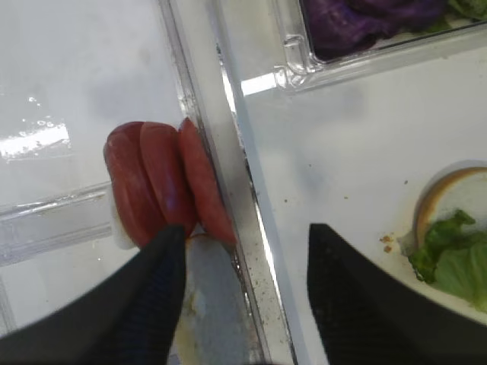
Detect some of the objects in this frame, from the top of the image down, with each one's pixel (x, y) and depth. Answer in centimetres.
- green lettuce leaf: [441, 24]; 24.8 cm
- purple cabbage: [337, 28]; 22.4 cm
- clear plastic container: [302, 69]; 25.5 cm
- clear plastic container: [71, 72]; 25.8 cm
- red tomato slice: [163, 164]; 20.1 cm
- round bread bun: [465, 189]; 24.4 cm
- red tomato slice: [211, 213]; 20.3 cm
- red tomato slice: [141, 219]; 19.9 cm
- green lettuce leaf: [442, 235]; 24.1 cm
- green lettuce leaf: [461, 273]; 23.7 cm

